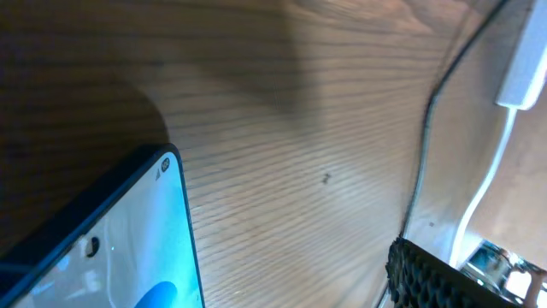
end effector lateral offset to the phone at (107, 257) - left: 3.8 centimeters
